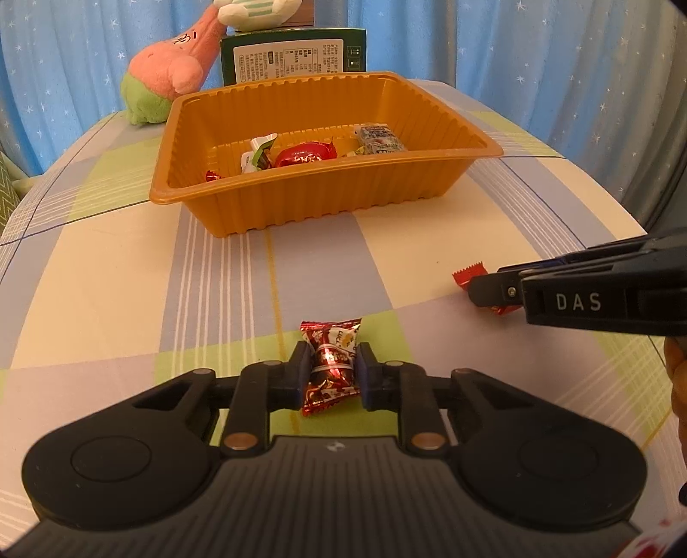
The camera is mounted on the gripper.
**What's the straight distance from pixel (244, 258) over to pixel (182, 98) (m)?**
0.219 m

**what is distance of pixel (182, 98) to the camera
Use m.**
0.287 m

**What's the range from the camera to pixel (591, 393) (m)?**
0.148 m

**In three-dimensional space, how far apart are pixel (506, 253) and pixel (263, 155) (m)?**
0.226 m

**I need to know which of pixel (506, 253) and pixel (346, 370) is farther from the camera.**
pixel (506, 253)

**Please tell me the depth of pixel (474, 197) as seen from the camera. Use m.**
0.288 m

**Which object has the greater depth, pixel (244, 258) or pixel (263, 155)?**
pixel (263, 155)

**Estimate how far pixel (591, 393) lies from pixel (346, 370) in the physical scene. Use m.**
0.166 m

